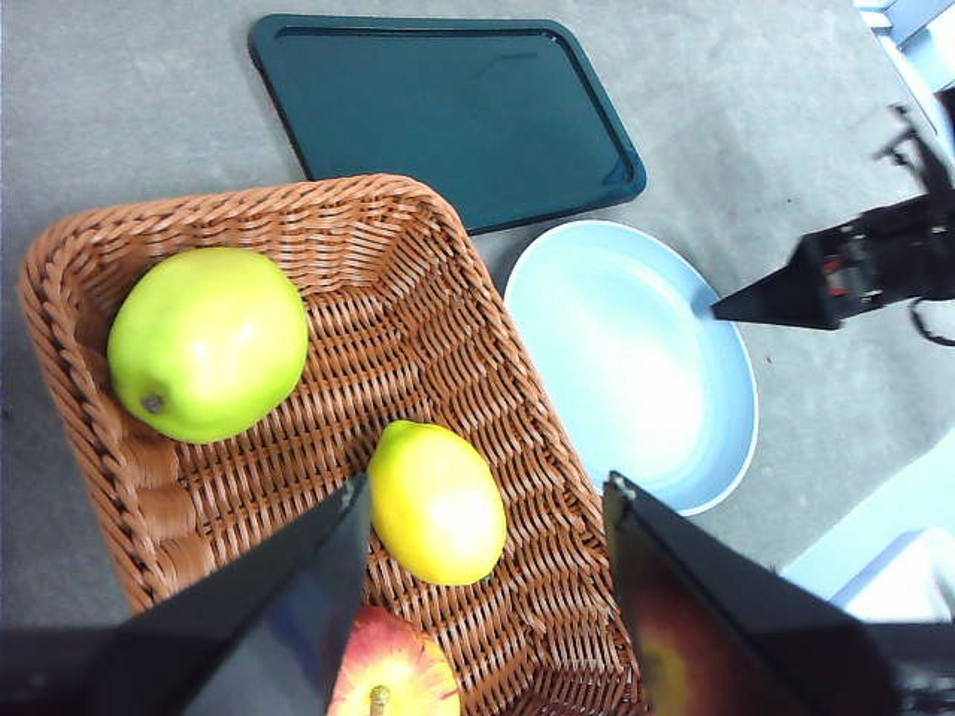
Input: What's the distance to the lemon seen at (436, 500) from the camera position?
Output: around 28.9 cm
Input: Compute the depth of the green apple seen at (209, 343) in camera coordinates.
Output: around 25.4 cm
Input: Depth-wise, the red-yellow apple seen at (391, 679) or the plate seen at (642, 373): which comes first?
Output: the red-yellow apple
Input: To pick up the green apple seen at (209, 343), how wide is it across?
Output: around 7.9 cm
